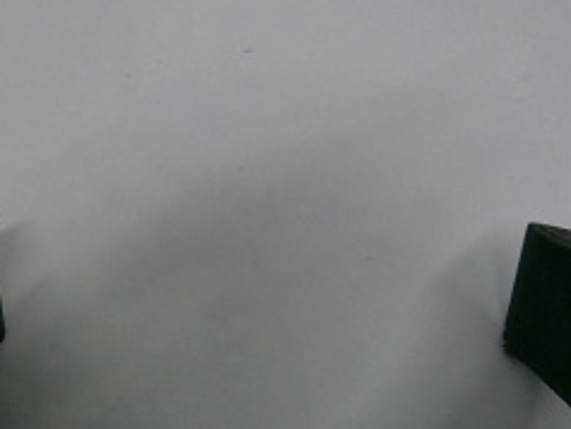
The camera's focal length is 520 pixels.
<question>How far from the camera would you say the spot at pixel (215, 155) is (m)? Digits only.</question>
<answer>0.114</answer>
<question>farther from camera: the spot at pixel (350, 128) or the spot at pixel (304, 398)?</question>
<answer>spot at pixel (350, 128)</answer>
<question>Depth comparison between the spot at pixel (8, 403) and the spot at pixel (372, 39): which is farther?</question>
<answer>spot at pixel (372, 39)</answer>
